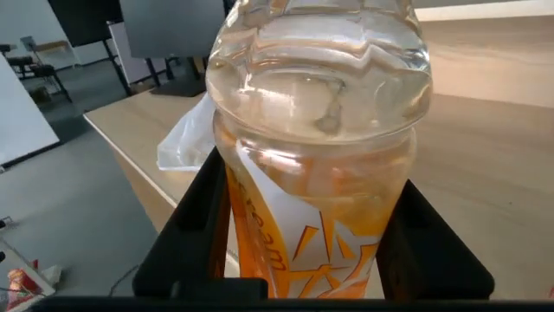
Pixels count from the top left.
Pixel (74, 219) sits 223.3 centimeters from the camera.
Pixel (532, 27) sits 41.8 centimeters from the camera.
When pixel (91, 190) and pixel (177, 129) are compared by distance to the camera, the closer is pixel (177, 129).
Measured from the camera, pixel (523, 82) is 45.8 centimeters away.
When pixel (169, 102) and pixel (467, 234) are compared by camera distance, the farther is pixel (169, 102).
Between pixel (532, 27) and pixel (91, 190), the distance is 296.9 centimeters.
